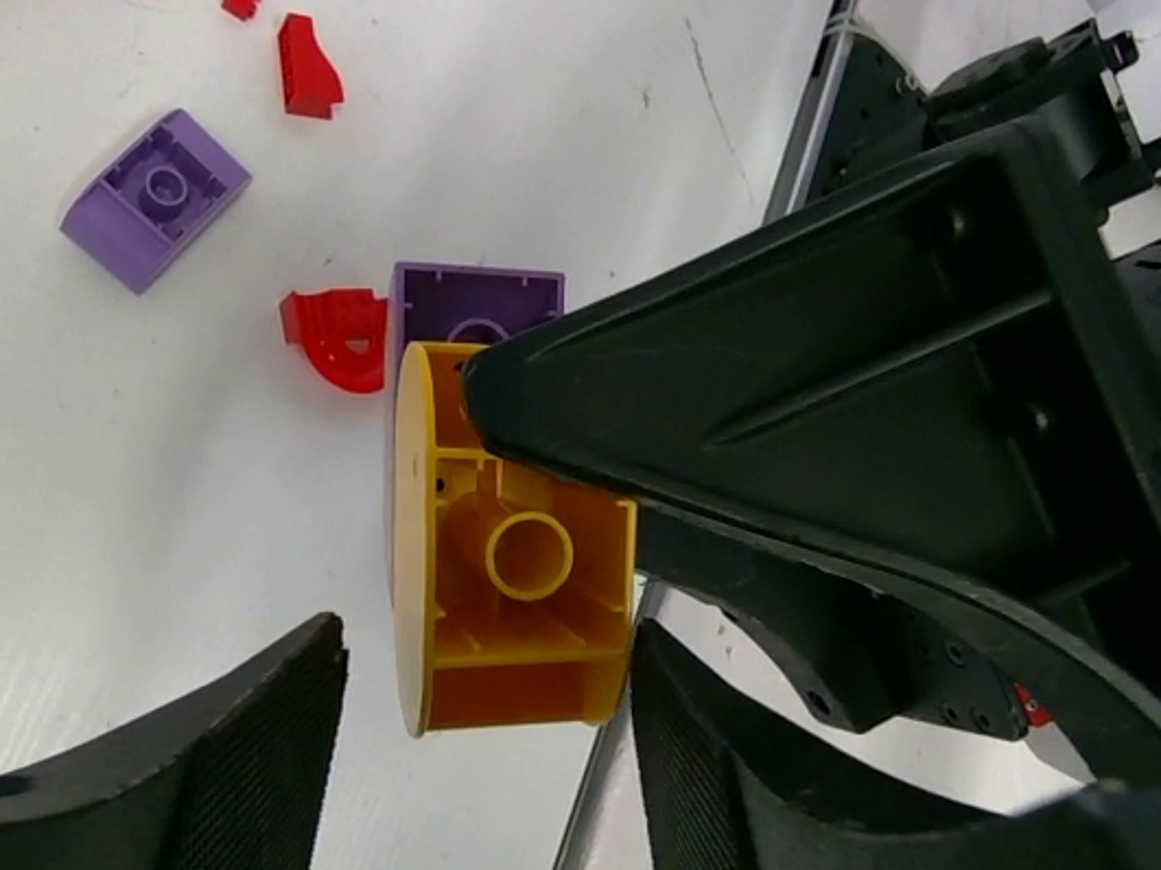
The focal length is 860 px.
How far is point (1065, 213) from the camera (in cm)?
11.1
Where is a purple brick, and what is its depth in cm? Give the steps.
Position in the image: (173, 184)
Edge pixels: (97, 258), (211, 141)
Apparent size = √((211 - 97)² + (258 - 141)²) = 163 px
Actual size ≈ 5.8 cm
Distance from the camera = focal length × actual size / apparent size = 860 × 5.8 / 163 = 30.6 cm
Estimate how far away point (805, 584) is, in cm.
19.6
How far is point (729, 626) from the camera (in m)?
0.43
